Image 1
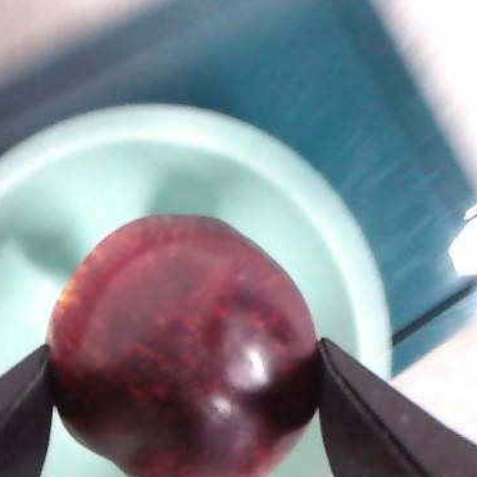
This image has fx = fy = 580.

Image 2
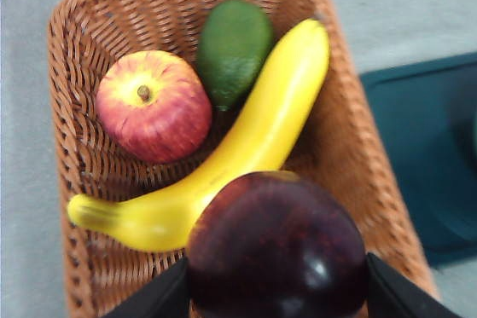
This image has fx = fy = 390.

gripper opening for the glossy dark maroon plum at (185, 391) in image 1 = 5.4 centimeters
